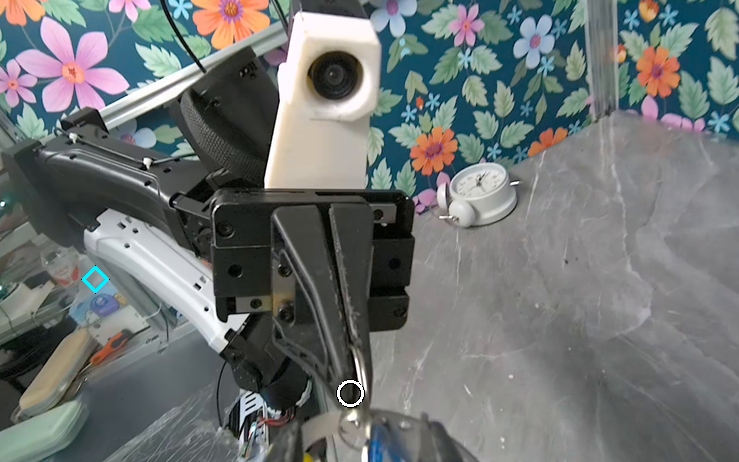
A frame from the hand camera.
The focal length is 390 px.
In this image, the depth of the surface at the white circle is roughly 4.8 inches.
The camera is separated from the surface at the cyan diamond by 29.8 inches.
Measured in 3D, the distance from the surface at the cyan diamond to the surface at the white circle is 32.9 inches.
